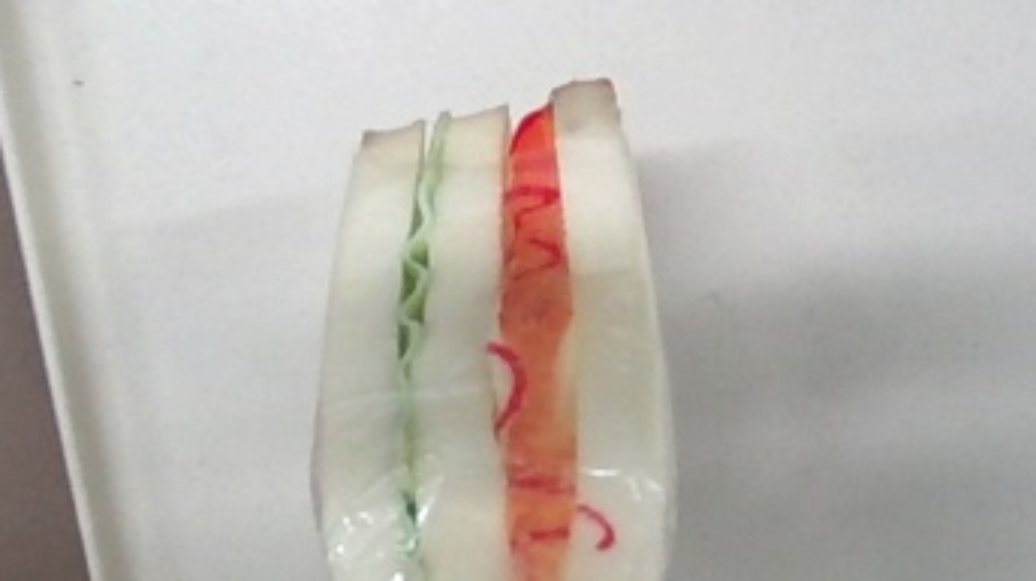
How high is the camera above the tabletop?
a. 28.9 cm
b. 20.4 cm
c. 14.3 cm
a. 28.9 cm

